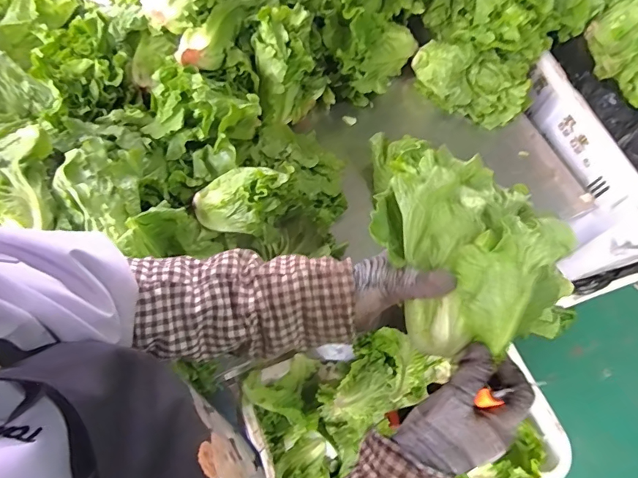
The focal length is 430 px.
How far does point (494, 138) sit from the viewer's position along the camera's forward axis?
81.8cm

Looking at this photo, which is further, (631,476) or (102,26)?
(631,476)

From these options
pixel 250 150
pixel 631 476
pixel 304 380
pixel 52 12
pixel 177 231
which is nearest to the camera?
pixel 177 231

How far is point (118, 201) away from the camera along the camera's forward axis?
20.02 inches

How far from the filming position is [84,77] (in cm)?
59.9

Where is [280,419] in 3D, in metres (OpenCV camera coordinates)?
(-0.091, 0.426, 1.013)

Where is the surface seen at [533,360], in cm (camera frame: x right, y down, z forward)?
(77.3, 43.9, 153.9)

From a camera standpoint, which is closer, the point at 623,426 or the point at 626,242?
the point at 626,242

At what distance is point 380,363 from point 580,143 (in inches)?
22.95

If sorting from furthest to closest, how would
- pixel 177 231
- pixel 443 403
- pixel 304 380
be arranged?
1. pixel 304 380
2. pixel 177 231
3. pixel 443 403

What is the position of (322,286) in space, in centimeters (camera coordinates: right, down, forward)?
(0.3, 4.3, 38.1)

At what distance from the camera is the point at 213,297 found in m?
0.367

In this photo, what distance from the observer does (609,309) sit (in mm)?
1617

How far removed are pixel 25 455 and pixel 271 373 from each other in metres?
0.887

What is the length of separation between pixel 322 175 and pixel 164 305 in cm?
37.2

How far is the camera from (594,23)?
34.33 inches

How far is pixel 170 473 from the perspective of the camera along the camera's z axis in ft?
0.781

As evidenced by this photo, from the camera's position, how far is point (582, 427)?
1.380 meters

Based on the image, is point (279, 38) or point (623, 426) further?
point (623, 426)

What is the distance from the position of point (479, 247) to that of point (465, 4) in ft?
2.082

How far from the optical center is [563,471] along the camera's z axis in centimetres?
97.3

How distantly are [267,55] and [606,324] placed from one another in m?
1.601

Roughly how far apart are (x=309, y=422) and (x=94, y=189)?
2.468ft
